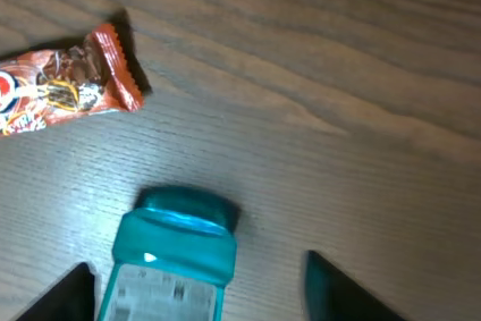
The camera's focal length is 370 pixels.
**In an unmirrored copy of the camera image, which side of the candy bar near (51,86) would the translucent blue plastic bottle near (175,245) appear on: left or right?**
right

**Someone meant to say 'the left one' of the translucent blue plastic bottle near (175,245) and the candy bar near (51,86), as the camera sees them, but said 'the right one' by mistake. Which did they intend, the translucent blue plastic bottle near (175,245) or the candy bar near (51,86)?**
the candy bar

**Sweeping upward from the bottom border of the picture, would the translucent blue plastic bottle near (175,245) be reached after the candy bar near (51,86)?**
no

